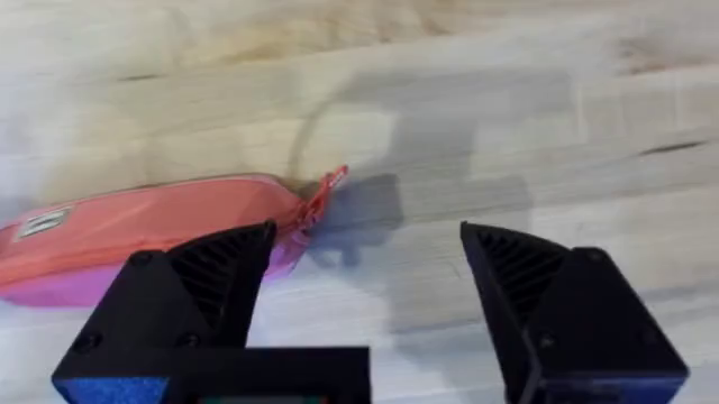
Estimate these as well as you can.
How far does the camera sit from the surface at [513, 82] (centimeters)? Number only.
30.7
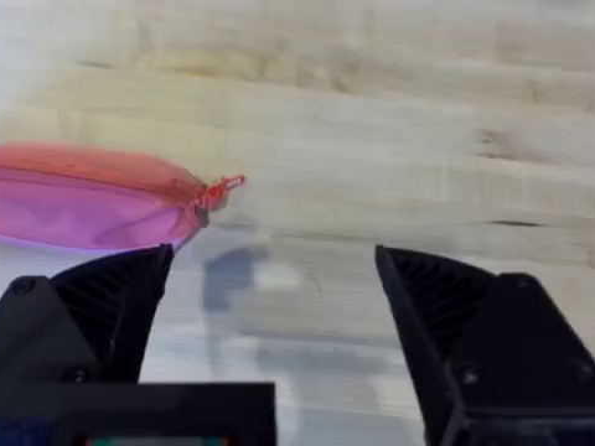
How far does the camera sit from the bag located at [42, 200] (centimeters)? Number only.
34.8
